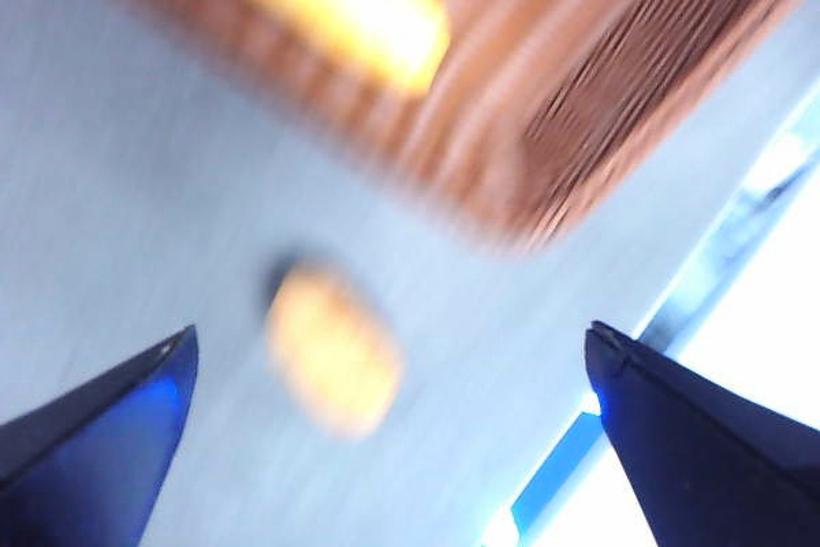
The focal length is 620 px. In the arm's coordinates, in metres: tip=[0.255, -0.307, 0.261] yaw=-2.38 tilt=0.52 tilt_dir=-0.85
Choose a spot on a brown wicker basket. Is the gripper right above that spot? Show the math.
Brown wicker basket: at (599, 7)
Going straight down, the gripper lands at: (385, 328)
Offset right in the picture ≈ 0.125 m
Offset up in the picture ≈ 0.183 m
Picture right, in the arm's axes = (cos(yaw), sin(yaw)) = (cos(-2.38), sin(-2.38)) = (-0.724, -0.690)
Picture up, in the arm's axes = (-sin(yaw), cos(yaw)) = (0.690, -0.724)
Move = offset right × picture right + offset up × picture up = 0.125 × (-0.724, -0.690) + 0.183 × (0.690, -0.724) = (0.036, -0.219) m
Goal = tip + move = (0.255, -0.307) + (0.036, -0.219) = (0.291, -0.526) m
Distance to move = √(0.036² + (-0.219)²) = 0.222 m
Lined up (within 0.02 m)? 0.222 ≥ 0.02, so no
